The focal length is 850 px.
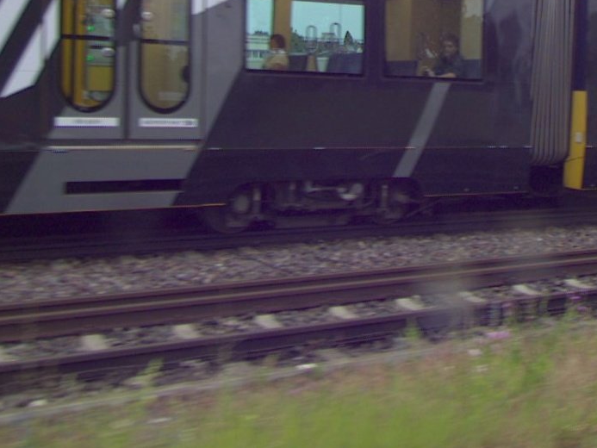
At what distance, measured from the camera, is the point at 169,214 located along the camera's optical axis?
10.8 meters

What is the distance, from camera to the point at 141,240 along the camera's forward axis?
9118 millimetres

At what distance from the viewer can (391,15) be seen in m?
12.0

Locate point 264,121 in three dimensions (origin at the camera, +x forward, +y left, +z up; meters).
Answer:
(8.95, 0.35, 1.04)

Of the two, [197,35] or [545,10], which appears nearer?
[197,35]

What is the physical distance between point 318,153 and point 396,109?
1.09m

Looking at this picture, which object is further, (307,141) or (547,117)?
(547,117)

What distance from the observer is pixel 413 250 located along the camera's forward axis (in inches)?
359

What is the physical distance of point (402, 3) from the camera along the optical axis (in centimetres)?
1168

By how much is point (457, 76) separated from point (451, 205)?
321 centimetres

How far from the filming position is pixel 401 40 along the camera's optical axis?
11.9 meters

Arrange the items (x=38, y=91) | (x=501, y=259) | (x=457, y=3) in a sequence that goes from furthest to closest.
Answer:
(x=457, y=3) → (x=501, y=259) → (x=38, y=91)

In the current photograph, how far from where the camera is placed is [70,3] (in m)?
10.3

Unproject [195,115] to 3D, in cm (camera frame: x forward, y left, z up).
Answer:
(858, 102, 106)

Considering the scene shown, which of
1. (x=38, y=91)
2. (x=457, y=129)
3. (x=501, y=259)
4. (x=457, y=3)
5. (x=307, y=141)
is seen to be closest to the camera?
(x=38, y=91)

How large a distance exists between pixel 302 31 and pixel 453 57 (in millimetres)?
2006

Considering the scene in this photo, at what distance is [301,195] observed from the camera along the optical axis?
961 centimetres

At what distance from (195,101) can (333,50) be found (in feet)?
7.17

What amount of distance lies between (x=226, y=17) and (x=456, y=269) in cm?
334

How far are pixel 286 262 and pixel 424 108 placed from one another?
2633 millimetres

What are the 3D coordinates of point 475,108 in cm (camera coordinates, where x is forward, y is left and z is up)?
(1003, -214, 134)

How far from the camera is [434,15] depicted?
12.0 m

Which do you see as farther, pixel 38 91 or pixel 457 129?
pixel 457 129
